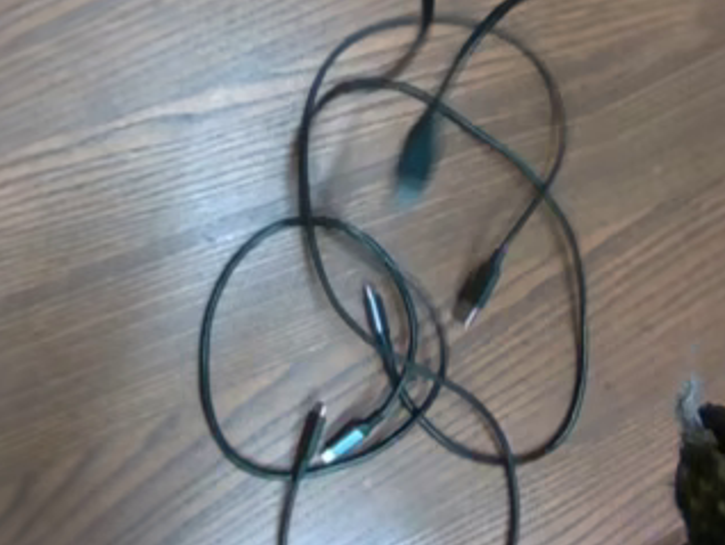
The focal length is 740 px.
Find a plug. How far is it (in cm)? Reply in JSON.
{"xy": [479, 283], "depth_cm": 45.6}
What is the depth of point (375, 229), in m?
0.446
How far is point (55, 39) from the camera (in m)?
0.416
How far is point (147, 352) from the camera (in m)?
0.409
